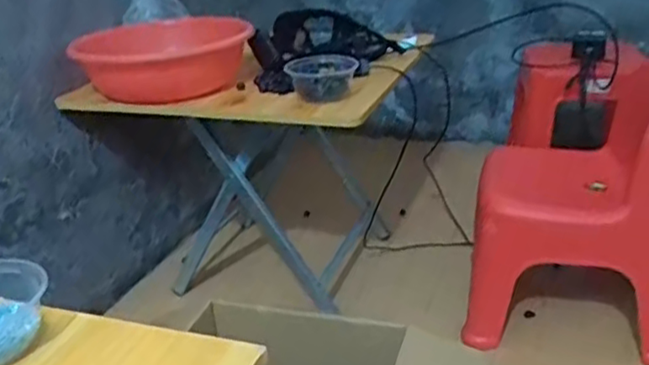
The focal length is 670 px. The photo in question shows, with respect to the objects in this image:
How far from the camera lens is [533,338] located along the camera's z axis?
1.435 m

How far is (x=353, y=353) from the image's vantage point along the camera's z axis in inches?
43.99

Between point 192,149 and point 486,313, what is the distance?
28.10 inches

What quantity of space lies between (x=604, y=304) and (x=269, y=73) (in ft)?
3.057

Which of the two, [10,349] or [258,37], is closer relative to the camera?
[10,349]

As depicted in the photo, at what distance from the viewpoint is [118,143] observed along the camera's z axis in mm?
1548

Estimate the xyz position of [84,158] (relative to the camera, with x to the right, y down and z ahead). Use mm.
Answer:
(-530, -53, 1483)

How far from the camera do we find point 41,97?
134.1cm

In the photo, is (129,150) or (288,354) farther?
(129,150)

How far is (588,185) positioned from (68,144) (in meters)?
1.076

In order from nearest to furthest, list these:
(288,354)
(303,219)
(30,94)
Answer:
(288,354), (30,94), (303,219)

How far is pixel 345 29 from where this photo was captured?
142.0 cm

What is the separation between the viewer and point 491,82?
187.7 centimetres

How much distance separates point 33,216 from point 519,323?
1.043 m

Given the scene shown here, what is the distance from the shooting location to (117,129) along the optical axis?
59.01 inches

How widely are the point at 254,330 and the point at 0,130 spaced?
1.984ft

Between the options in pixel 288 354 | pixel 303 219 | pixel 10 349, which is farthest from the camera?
pixel 303 219

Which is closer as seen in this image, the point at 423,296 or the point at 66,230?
the point at 66,230

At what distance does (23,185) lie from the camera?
133.1 centimetres

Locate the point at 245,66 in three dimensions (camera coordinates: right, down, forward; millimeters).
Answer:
(-163, -242, 1396)

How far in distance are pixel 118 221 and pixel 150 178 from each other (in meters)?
0.131

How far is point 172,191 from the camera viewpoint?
175.0cm

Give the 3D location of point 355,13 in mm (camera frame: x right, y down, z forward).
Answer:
(105, -579, 2308)
